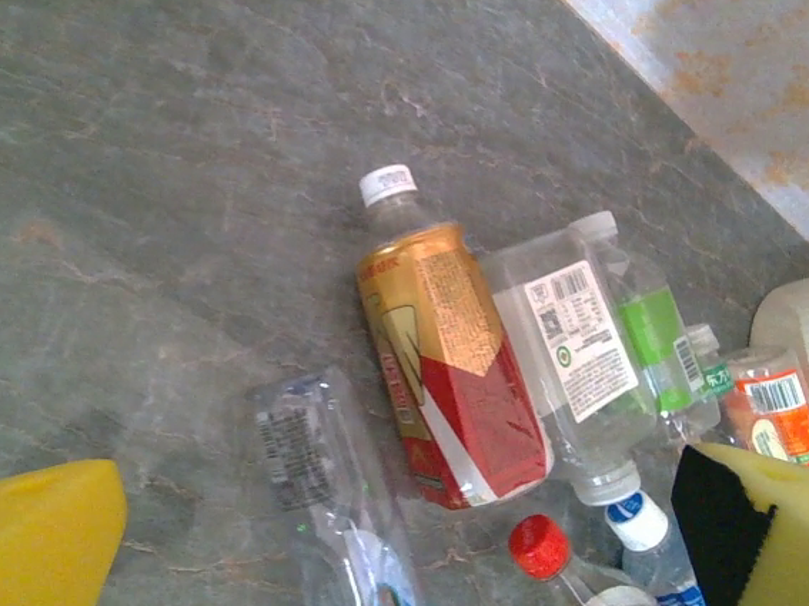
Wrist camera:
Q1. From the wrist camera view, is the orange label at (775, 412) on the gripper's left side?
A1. No

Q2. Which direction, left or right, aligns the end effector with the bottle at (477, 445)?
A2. To grasp the bottle at (477, 445), the jaws have to slide right.

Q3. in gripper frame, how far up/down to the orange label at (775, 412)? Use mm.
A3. The up/down move of the end effector in its own frame that lines it up with the orange label at (775, 412) is 203 millimeters down.

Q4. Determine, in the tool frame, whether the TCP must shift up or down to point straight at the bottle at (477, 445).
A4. In the gripper's own frame, the vertical direction toward the bottle at (477, 445) is down.

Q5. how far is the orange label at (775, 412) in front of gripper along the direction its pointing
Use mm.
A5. Depth-wise, along the approach, the orange label at (775, 412) lies in front of the fingers by 258 millimeters.

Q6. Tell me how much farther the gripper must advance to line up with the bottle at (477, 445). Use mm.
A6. The axial distance from the jaws to the bottle at (477, 445) is 137 millimeters.

